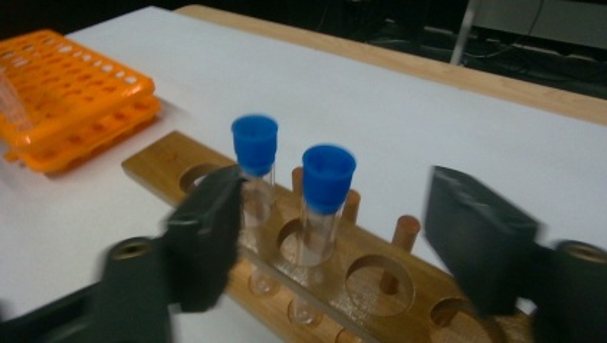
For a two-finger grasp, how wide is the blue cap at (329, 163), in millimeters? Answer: Roughly 13 millimeters
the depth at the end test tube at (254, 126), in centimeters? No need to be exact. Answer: Roughly 11 centimeters
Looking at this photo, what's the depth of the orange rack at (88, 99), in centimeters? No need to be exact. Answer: Roughly 28 centimeters
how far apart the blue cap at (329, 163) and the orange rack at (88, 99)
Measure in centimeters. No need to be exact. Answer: Roughly 28 centimeters
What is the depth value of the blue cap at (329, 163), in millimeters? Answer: Roughly 97 millimeters
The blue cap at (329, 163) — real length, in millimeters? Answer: Roughly 21 millimeters
